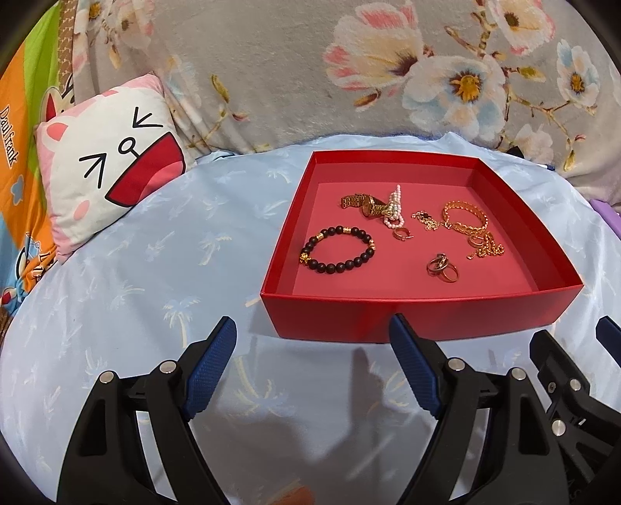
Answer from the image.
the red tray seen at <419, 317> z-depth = 12.1 centimeters
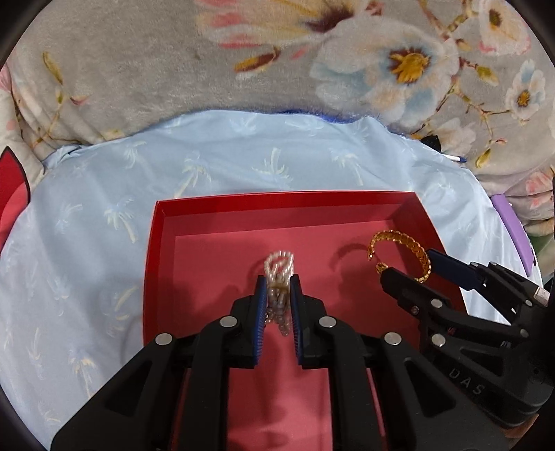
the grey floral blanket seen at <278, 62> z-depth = 20.0 centimeters
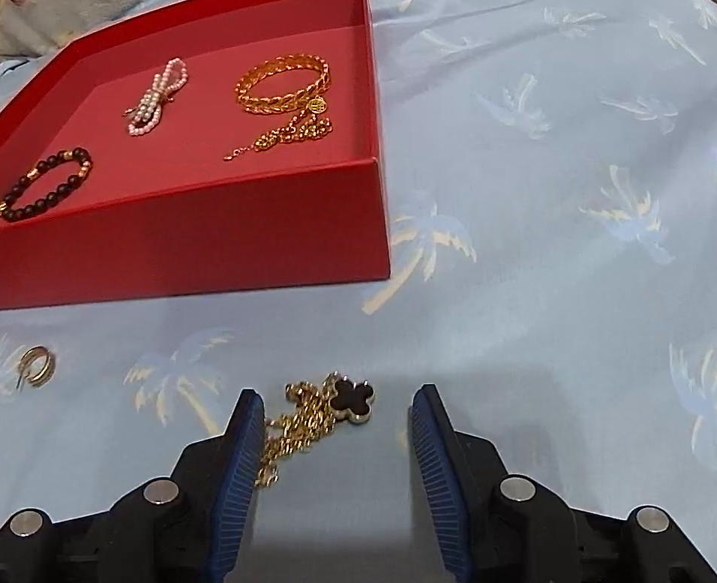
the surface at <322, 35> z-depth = 29.3 centimeters
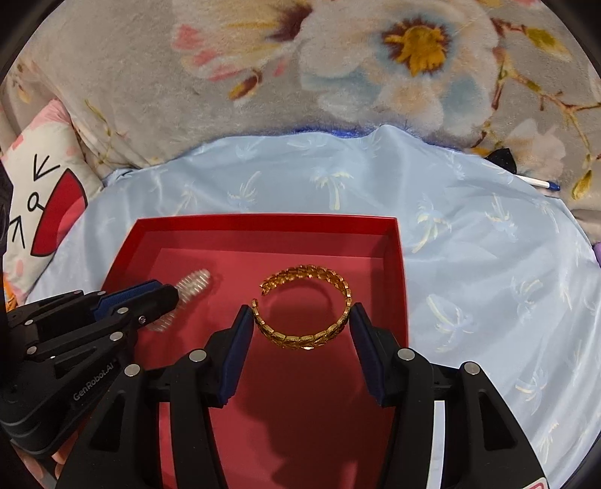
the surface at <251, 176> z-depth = 24.2 centimeters
